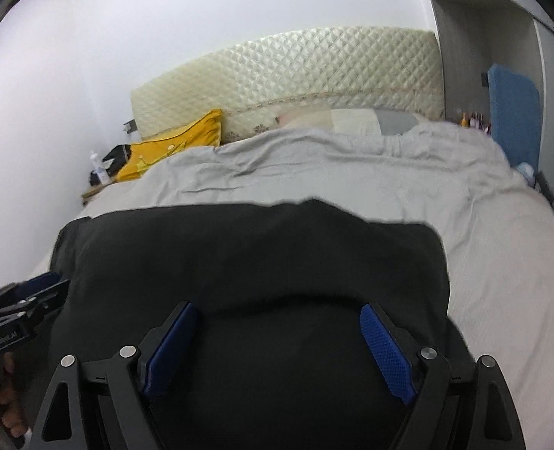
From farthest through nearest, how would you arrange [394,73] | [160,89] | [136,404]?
[160,89], [394,73], [136,404]

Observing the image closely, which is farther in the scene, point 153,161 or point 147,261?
point 153,161

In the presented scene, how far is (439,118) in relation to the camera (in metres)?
0.915

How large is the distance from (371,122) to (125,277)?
862 mm

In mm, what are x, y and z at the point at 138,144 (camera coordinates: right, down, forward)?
(-820, -492, 1162)

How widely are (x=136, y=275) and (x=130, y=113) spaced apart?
1651 millimetres

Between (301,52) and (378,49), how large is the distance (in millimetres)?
367

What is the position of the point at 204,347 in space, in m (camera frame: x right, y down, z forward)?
(-0.035, 0.059, 0.098)

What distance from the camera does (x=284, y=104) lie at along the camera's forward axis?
104.6cm

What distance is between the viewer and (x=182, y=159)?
731mm

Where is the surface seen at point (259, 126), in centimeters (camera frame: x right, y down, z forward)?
(-9.1, -50.7, 112.9)

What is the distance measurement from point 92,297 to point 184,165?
679 mm

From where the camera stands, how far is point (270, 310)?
4.47 inches

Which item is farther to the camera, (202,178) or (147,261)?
(202,178)

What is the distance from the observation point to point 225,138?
118.5cm

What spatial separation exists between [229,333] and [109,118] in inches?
74.35

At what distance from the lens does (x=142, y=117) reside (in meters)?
1.163

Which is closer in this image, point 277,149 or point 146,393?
point 146,393

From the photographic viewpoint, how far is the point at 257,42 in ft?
2.918

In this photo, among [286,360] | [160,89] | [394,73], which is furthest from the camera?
[160,89]

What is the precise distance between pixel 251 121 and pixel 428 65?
38.44 inches

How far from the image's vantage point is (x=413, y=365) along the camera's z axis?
58mm

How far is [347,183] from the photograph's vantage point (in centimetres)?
52.0
